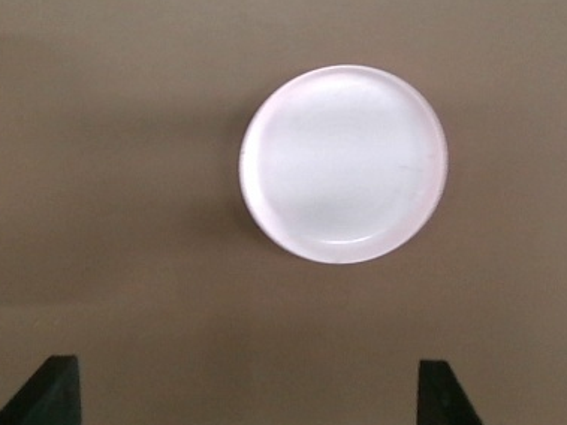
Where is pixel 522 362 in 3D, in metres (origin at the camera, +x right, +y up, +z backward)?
(0.248, -0.155, -0.607)

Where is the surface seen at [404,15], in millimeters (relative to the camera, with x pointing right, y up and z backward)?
(107, 173, -495)

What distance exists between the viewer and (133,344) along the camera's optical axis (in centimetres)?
59.4

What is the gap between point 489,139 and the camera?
0.532 m

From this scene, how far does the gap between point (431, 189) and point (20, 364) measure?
0.442m

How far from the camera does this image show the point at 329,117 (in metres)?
0.521

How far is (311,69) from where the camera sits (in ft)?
1.669

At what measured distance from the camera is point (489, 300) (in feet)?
1.918

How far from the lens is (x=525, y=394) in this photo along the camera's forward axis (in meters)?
0.620

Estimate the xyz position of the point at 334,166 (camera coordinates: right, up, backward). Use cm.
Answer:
(4.7, 4.3, -53.7)

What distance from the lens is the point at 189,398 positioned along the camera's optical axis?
61.4 cm

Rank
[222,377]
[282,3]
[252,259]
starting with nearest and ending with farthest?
[282,3], [252,259], [222,377]

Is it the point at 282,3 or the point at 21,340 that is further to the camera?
the point at 21,340

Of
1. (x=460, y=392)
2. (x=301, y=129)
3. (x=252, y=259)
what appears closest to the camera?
(x=460, y=392)

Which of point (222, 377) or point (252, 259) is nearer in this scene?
point (252, 259)

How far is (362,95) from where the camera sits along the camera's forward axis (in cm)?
51.5

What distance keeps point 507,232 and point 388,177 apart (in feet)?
0.436

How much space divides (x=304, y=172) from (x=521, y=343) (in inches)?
11.38

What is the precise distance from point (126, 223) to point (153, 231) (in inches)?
1.03

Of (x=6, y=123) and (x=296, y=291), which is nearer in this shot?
(x=6, y=123)

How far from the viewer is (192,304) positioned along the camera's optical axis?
1.904 feet

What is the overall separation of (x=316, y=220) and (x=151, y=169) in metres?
0.161

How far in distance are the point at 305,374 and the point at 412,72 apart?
32.0 centimetres
